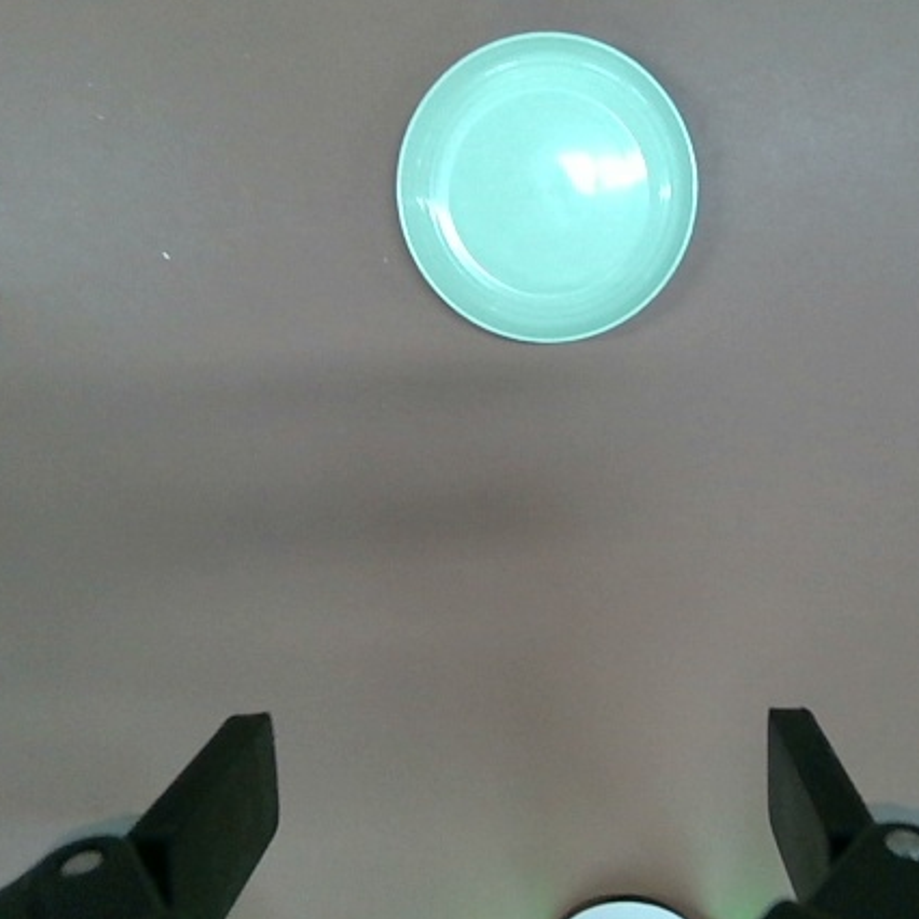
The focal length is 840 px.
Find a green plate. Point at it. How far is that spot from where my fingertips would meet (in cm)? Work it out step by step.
Where the fingertips would meet: at (521, 725), depth: about 16.4 cm
Green plate: at (546, 188), depth: about 56.9 cm
Ahead = object depth - fingertip depth = 56.9 - 16.4 = 40.5 cm
Right of the fingertips: about -0.9 cm
Down from the fingertips: about -21.9 cm
Straight-line distance = sqrt(ahead^2 + right^2 + down^2) = sqrt(40.5^2 + (-0.9)^2 + (-21.9)^2) = 46.1 cm
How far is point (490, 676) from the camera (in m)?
0.65
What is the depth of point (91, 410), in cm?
61.9
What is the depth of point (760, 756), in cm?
65.3
